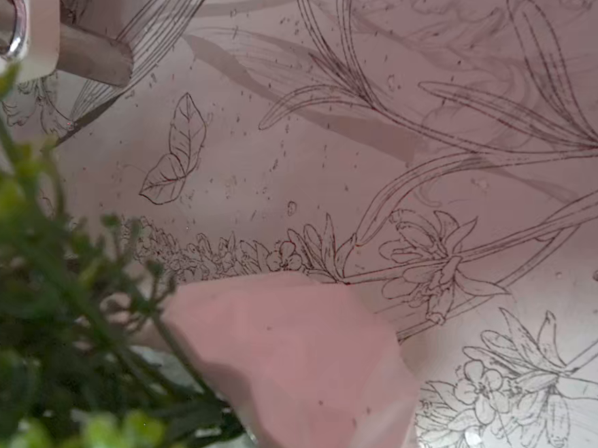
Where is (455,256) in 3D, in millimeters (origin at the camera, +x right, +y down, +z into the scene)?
(62, 12, 180)

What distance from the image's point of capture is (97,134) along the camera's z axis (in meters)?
0.31

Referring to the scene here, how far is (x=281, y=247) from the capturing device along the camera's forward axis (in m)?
0.23

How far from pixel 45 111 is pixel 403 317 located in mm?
297

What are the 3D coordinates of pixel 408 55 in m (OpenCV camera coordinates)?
(0.045, -0.064, 0.193)

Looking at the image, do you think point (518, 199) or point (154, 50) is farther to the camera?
point (154, 50)

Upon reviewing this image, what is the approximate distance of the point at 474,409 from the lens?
0.572 ft

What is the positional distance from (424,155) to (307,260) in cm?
7.0

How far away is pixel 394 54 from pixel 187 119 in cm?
12.3

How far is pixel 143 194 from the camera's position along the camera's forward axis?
11.17 inches

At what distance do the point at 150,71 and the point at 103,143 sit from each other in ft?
0.19

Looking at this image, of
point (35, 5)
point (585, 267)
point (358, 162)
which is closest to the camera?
point (585, 267)

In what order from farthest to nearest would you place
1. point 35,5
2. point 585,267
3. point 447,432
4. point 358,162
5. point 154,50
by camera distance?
point 154,50
point 35,5
point 358,162
point 447,432
point 585,267

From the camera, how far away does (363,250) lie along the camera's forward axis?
0.662 feet

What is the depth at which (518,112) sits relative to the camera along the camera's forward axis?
16.9 centimetres

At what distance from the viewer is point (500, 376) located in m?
0.17

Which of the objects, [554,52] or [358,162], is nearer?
[554,52]

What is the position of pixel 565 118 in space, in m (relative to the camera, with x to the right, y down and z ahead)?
(0.093, -0.034, 0.161)

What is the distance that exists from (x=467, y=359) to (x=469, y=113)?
8.9 cm

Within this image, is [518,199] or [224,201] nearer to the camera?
[518,199]

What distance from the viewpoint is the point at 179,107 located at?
0.27 metres

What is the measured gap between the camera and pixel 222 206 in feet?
0.81

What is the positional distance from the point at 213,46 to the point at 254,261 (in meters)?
0.11
